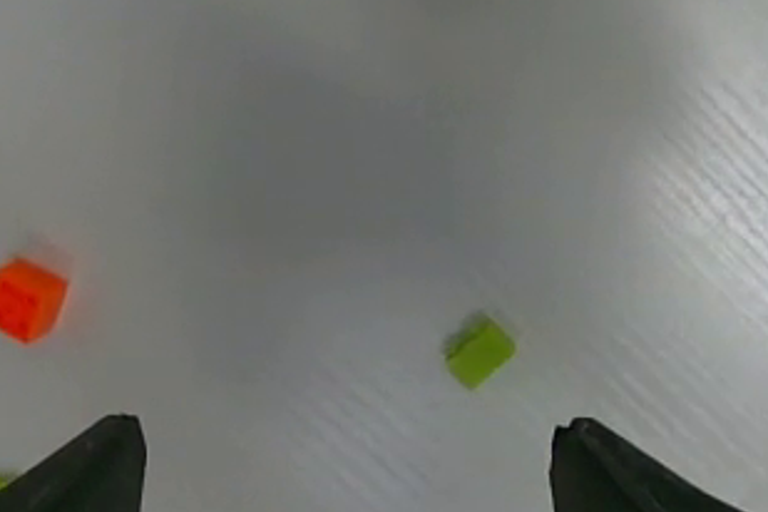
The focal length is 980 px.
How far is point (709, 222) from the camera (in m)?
0.23
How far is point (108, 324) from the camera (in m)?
0.27
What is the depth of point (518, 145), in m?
0.24
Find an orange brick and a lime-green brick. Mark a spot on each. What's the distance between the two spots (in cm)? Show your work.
Orange brick: pixel (23, 304), depth ≈ 26.2 cm
Lime-green brick: pixel (480, 346), depth ≈ 24.9 cm
Difference in the image plane ≈ 12.1 cm
Depth difference = 26.2 − 24.9 = 1.3 cm
Straight-line distance = √(difference in the image plane² + depth difference²) = √(12.1² + 1.3²) = 12.2 cm
